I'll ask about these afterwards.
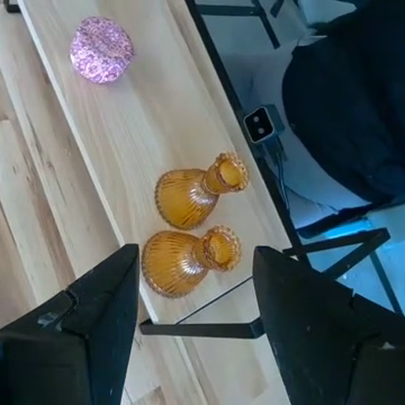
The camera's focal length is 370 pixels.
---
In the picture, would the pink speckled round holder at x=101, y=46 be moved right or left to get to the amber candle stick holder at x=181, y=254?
right

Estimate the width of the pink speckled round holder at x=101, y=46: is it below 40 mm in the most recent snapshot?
no

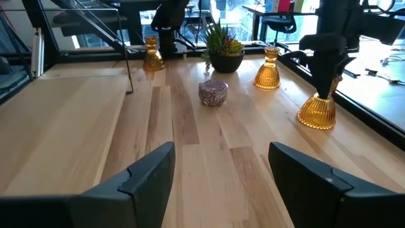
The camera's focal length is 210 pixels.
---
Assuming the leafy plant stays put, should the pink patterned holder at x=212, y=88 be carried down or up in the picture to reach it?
up

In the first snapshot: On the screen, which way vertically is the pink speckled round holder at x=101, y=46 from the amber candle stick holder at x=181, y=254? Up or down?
up

